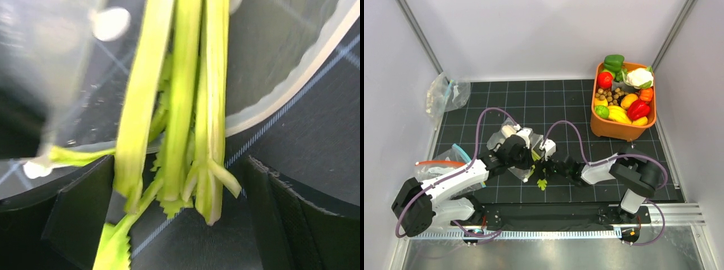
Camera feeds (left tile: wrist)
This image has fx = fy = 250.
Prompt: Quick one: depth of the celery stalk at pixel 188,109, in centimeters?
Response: About 14.6 cm from the camera.

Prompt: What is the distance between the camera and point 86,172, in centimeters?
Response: Around 11.4 cm.

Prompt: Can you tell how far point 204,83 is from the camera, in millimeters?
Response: Roughly 145 mm from the viewpoint.

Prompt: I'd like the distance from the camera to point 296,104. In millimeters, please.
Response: Estimated at 151 mm.

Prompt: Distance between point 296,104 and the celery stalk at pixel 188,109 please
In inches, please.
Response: It comes to 2.7 in.

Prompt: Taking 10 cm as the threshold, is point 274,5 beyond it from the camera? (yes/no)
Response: yes

